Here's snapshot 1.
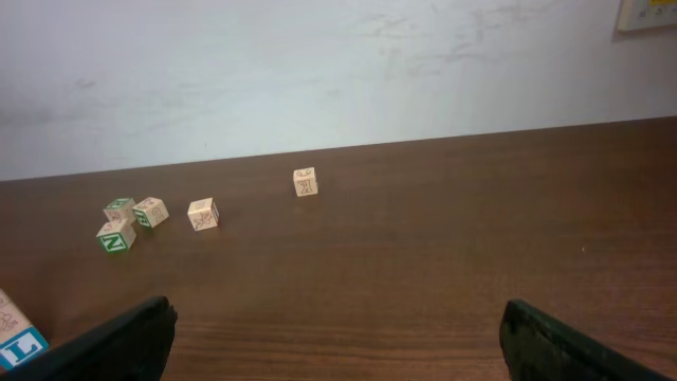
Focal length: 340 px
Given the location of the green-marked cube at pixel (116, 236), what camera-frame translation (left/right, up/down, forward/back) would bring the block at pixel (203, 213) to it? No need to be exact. 11 cm to the left; 3 cm down; 1 cm back
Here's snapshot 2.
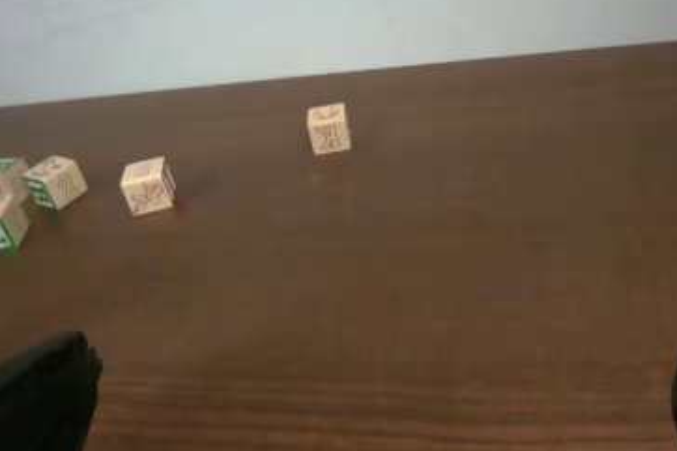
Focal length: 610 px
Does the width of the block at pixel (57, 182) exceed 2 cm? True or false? true
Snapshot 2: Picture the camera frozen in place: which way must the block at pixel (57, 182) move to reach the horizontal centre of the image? right
